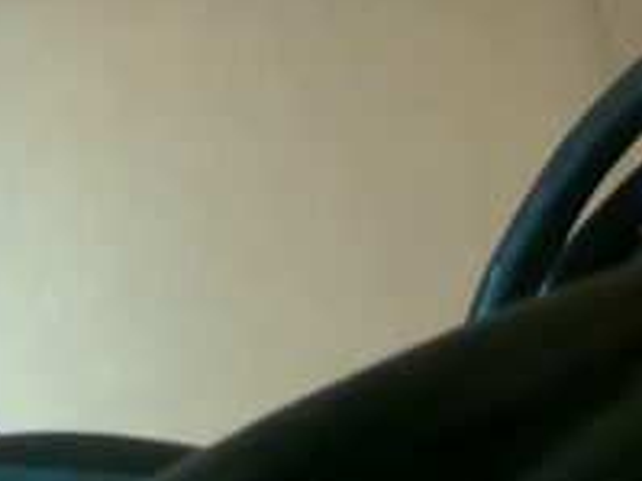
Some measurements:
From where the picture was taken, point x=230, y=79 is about 1052 mm away.
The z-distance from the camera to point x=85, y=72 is 1041 mm.
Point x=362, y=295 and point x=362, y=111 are 185 mm apart.
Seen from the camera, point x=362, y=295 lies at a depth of 1029 mm.
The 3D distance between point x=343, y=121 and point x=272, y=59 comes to 94 mm.
